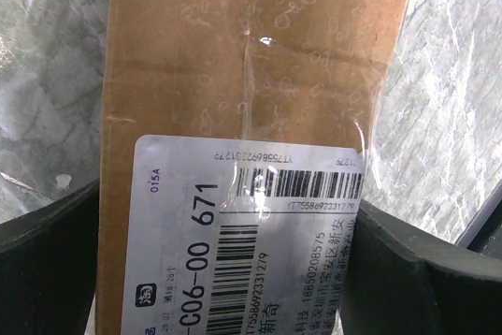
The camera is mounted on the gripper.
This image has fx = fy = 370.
Give the pixel coordinates of a white label. (x=243, y=253)
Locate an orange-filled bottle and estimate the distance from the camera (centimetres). No orange-filled bottle in view, so I can't say.
